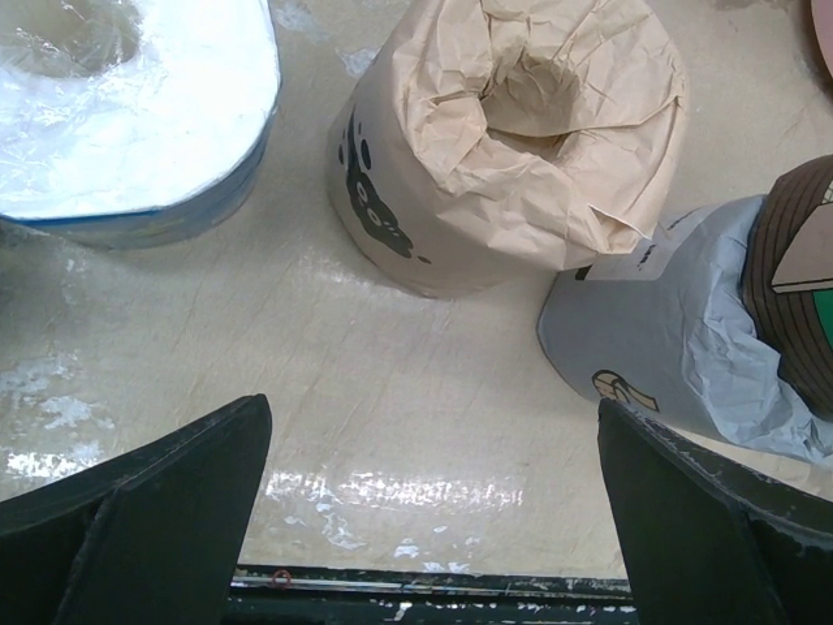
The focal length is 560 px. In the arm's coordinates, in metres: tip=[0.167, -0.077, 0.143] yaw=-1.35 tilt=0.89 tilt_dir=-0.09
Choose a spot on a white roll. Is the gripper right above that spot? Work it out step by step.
White roll: pixel (86, 104)
Where the gripper would land: (344, 361)
Gap right in the picture ≈ -0.086 m
Gap up in the picture ≈ 0.079 m
Picture right, in the arm's axes = (cos(yaw), sin(yaw)) = (cos(-1.35), sin(-1.35)) = (0.219, -0.976)
Picture up, in the arm's axes = (-sin(yaw), cos(yaw)) = (0.976, 0.219)
Move = gap right × picture right + gap up × picture up = -0.086 × (0.219, -0.976) + 0.079 × (0.976, 0.219) = (0.058, 0.101) m
New position = tip + move = (0.167, -0.077) + (0.058, 0.101) = (0.225, 0.024) m
Length of the move = √(0.058² + 0.101²) = 0.116 m
Lined up (within 0.02 m)? 0.116 ≥ 0.02, so no
